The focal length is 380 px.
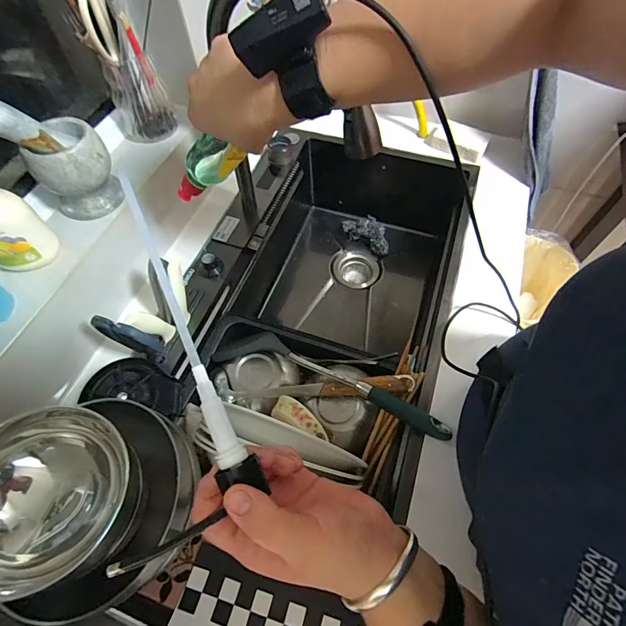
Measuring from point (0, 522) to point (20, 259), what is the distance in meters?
0.31

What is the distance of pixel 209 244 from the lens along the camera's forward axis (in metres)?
0.70

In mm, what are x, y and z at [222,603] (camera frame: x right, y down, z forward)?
(-101, 327, 427)

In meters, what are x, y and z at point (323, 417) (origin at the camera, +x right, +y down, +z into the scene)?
(0.015, 0.156, 0.569)

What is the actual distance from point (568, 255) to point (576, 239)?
0.804 ft

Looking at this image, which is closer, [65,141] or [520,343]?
[520,343]

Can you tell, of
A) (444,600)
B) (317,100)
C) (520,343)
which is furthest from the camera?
(520,343)

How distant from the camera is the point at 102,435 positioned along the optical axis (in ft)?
1.25

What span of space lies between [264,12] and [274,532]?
34.2 centimetres

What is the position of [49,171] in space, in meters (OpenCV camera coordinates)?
(-0.330, -0.178, 0.475)

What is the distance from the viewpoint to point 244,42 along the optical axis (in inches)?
10.75

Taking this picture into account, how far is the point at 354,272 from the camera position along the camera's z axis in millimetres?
961

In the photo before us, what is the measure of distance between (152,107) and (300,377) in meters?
0.50

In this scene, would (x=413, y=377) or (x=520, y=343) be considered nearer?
(x=520, y=343)

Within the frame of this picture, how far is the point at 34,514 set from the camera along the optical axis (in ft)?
1.09

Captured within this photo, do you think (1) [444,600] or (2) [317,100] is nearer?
(1) [444,600]

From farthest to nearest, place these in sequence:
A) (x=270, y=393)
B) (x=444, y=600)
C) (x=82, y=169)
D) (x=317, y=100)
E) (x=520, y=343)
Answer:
(x=270, y=393), (x=82, y=169), (x=520, y=343), (x=317, y=100), (x=444, y=600)

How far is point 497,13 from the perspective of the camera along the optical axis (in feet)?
0.81

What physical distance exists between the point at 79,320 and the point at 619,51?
666 mm

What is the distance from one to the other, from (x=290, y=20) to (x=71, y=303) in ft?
1.66

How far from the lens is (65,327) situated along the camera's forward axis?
0.57 metres

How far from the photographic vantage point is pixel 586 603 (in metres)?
0.18

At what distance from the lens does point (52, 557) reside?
0.31 metres
